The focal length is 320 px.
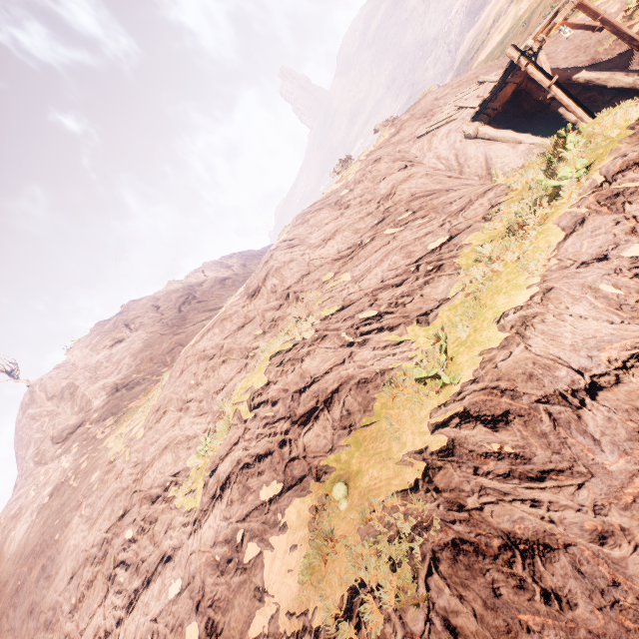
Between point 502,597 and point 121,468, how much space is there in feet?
41.4

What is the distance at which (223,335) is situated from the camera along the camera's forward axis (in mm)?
12133

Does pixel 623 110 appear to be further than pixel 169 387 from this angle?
No

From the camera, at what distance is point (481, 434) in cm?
381

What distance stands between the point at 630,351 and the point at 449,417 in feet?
6.75

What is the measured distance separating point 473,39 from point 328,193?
81125 millimetres

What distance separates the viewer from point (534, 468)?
3.47 m

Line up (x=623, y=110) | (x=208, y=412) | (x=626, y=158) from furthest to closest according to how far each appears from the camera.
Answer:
(x=208, y=412) > (x=623, y=110) > (x=626, y=158)

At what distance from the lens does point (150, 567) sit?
7.62m

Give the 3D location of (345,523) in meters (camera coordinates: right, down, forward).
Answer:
(0.35, 2.69, 4.21)

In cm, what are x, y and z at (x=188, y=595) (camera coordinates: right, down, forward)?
(-248, 521, 603)

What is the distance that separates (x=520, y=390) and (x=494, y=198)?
6015 mm

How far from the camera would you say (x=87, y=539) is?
10594 millimetres

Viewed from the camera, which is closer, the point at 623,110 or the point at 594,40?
the point at 623,110

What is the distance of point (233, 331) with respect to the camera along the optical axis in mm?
11930

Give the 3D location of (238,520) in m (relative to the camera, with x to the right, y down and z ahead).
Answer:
(-1.54, 3.81, 6.04)

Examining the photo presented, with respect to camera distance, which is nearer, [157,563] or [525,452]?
[525,452]

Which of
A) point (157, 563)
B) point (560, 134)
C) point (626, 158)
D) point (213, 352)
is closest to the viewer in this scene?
point (626, 158)

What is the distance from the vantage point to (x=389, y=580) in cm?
321

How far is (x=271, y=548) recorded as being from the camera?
5.21 meters

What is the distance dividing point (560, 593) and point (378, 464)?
2156mm

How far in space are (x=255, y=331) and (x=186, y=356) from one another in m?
3.51

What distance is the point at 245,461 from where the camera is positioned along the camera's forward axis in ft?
22.4
